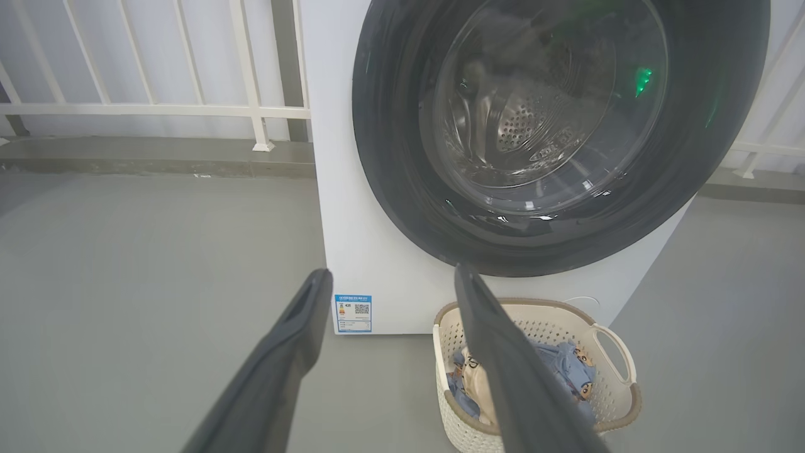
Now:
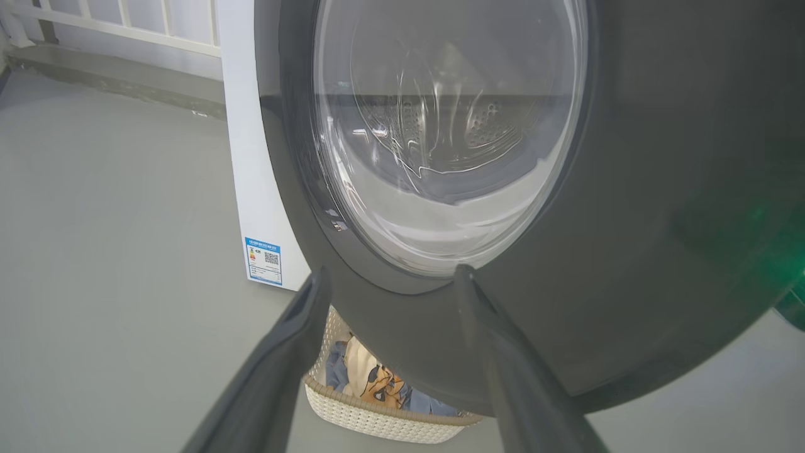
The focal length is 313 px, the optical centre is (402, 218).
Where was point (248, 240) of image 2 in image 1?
[338, 297]
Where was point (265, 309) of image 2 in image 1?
[358, 359]
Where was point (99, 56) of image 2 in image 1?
[77, 139]
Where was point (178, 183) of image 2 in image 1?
[215, 253]
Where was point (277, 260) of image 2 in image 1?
[367, 309]
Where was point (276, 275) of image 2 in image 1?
[366, 324]
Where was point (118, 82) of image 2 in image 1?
[107, 162]
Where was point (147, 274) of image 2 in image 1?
[232, 358]
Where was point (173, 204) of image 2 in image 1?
[222, 276]
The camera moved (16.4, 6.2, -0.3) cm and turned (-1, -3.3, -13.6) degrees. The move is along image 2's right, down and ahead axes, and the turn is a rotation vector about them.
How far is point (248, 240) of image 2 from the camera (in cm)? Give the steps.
Match in image 1: (338, 297)
Lens distortion: small
Corrected for the turn = (338, 297) rotated by (1, 3.3, 13.6) degrees = (341, 276)
Disparity in x = 341 - 248 = 93 px
Pixels from centre = 341 - 402 = -61 px
Depth = (focal length * move right - pixels from centre * move ahead) / disparity = (313 * 16.4 - (-61) * (-0.3)) / 93 = (5133.2 - 18.3) / 93 = 5114.9 / 93 = 55.0 cm
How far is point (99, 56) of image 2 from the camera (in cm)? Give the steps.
Match in image 1: (77, 139)
Lens distortion: too large to triangulate
Depth by eye: about 121.6 cm
